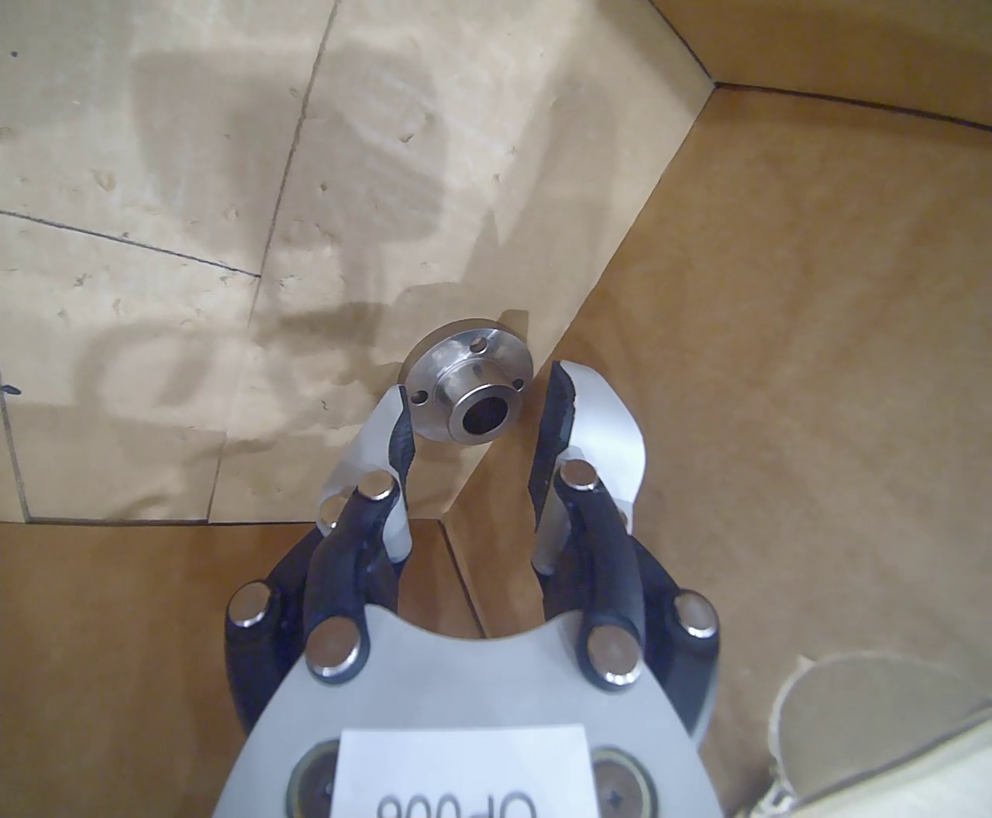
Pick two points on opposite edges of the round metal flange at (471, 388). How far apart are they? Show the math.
Physical size ≈ 5.0 cm
Opposite edges: (451, 323), (487, 440)
Apparent size = √((487 − 451)² + (440 − 323)²) = 122 px
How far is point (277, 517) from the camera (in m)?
0.16
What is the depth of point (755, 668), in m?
0.09
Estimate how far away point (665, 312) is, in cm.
12.2
